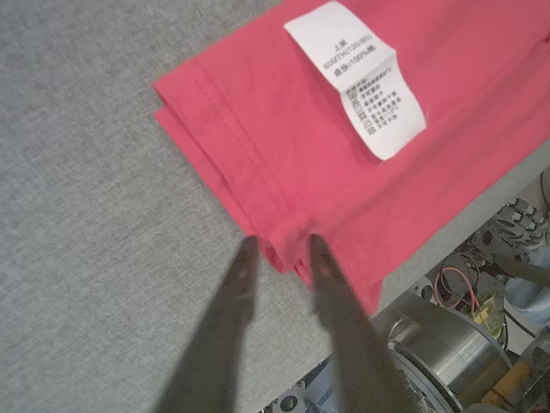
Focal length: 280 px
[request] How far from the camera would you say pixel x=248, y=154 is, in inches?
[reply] 4.4 in
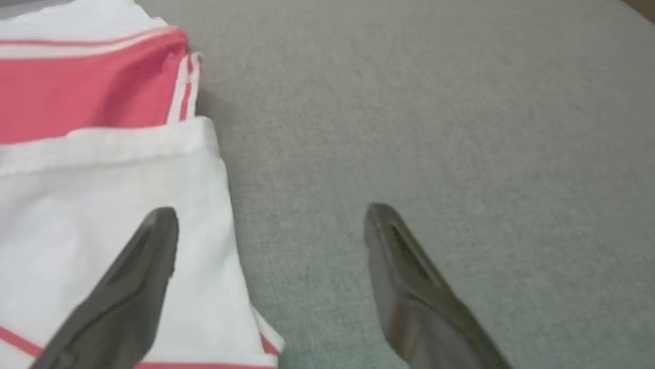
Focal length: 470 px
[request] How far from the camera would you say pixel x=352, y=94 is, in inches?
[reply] 10.4 in
